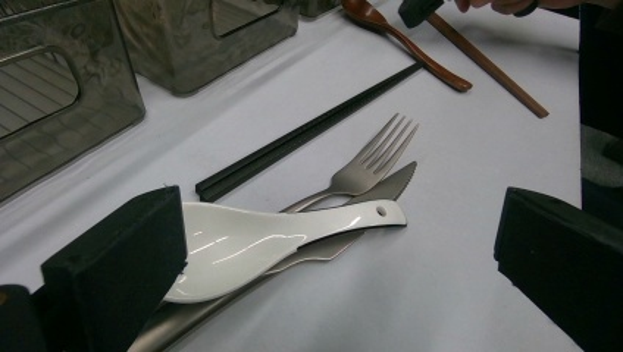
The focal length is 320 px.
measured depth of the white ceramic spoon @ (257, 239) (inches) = 6
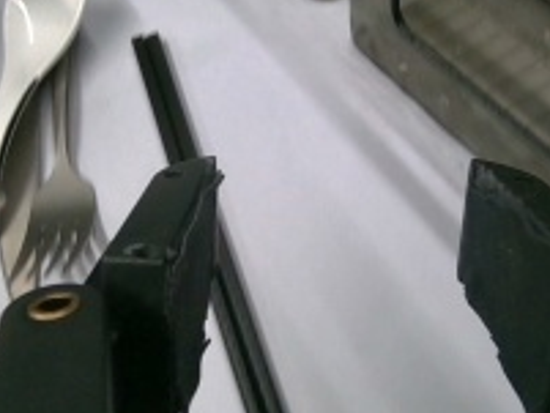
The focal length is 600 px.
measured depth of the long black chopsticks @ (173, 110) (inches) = 9
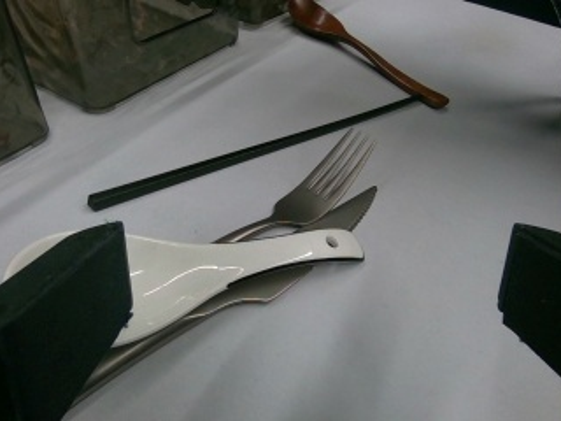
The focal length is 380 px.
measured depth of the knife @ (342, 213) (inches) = 8
